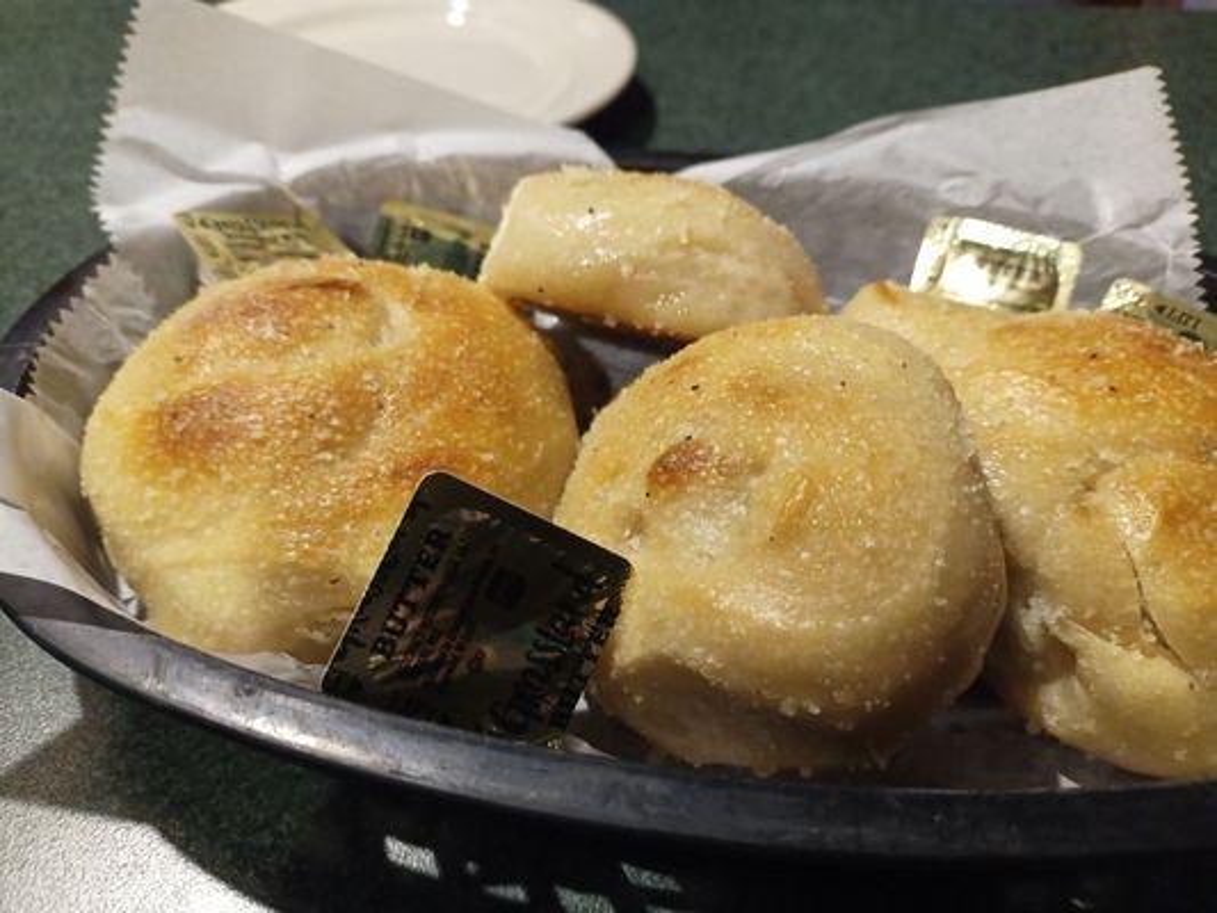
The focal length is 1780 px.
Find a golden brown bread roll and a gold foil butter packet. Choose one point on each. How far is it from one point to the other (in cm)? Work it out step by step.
Golden brown bread roll: at (311, 443), depth ≈ 31.1 cm
Gold foil butter packet: at (480, 617), depth ≈ 29.2 cm
Offset across the image ≈ 4.2 cm
Depth offset = 31.1 − 29.2 = 1.9 cm
Total distance = √(offset across the image² + depth offset²) = √(4.2² + 1.9²) = 4.6 cm
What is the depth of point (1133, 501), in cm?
29.3
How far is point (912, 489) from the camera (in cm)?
28.6
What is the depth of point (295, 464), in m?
0.309
